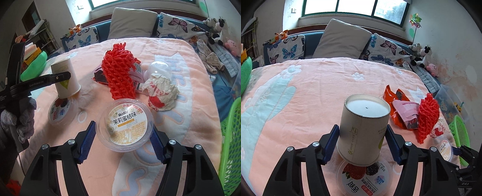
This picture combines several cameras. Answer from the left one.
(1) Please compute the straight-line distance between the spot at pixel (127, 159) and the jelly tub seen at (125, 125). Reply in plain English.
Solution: Close to 6.0 centimeters.
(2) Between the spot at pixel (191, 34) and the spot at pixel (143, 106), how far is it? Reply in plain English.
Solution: I get 105.4 centimeters.
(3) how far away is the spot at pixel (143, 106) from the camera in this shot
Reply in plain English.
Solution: Estimated at 11.7 centimeters.
